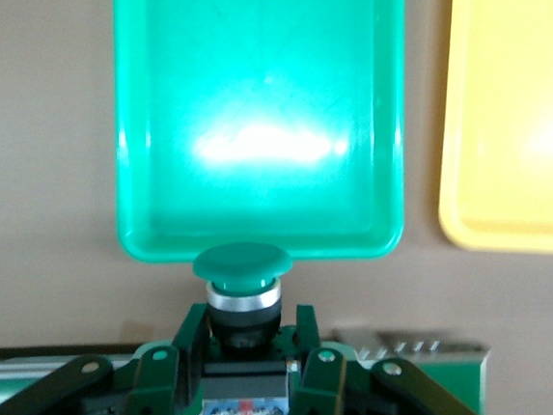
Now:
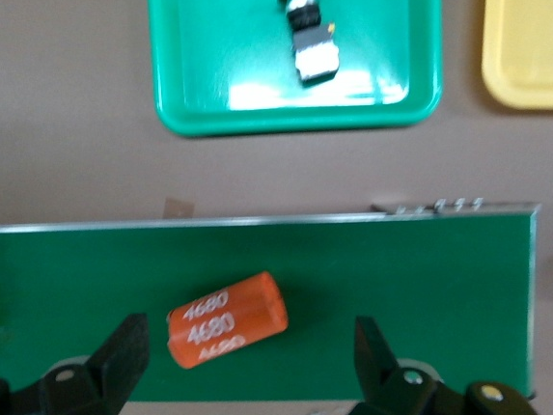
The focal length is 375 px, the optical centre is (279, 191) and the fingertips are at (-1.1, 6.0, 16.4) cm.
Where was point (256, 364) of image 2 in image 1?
out of view
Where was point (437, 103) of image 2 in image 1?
[398, 242]
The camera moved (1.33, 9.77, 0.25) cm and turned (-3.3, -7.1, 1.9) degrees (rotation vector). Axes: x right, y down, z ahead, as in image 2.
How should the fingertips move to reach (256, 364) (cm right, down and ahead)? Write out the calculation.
Match in image 1: out of view, so can't triangulate
Depth ~ 30.2 cm
Right of the camera = (x - centre x) * depth / focal length = (256 - 279) * 30.2 / 375 = -1.9 cm
Down from the camera = (y - centre y) * depth / focal length = (364 - 191) * 30.2 / 375 = 13.9 cm
Offset = (right, down, depth) - fingertips = (-1.9, 13.9, 30.2) - (-1.1, 6.0, 16.4) = (-0.8, 7.9, 13.8) cm
Would the fingertips close on that exact spot? no
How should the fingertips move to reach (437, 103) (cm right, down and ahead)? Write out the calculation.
Match in image 1: (398, 242)
Lens distortion: small
Corrected for the turn = (398, 242) rotated by (3.3, 7.1, -1.9) degrees = (452, 217)
Parallax in y = 217 - 103 = 114 px
Pixels from centre = 217 - 191 = 26 px
Depth = (focal length * move down - pixels from centre * move ahead) / parallax = (375 * 9.77 - 26 * 0.25) / 114 = (3663.75 - 6.5) / 114 = 3657.25 / 114 = 32.1 cm
Right of the camera = (x - centre x) * depth / focal length = (437 - 279) * 32.1 / 375 = 13.5 cm
Down from the camera = (y - centre y) * depth / focal length = (103 - 191) * 32.1 / 375 = -7.5 cm
Offset = (right, down, depth) - fingertips = (13.5, -7.5, 32.1) - (-1.1, 6.0, 16.4) = (14.6, -13.5, 15.7) cm
Would the fingertips close on that exact spot? no
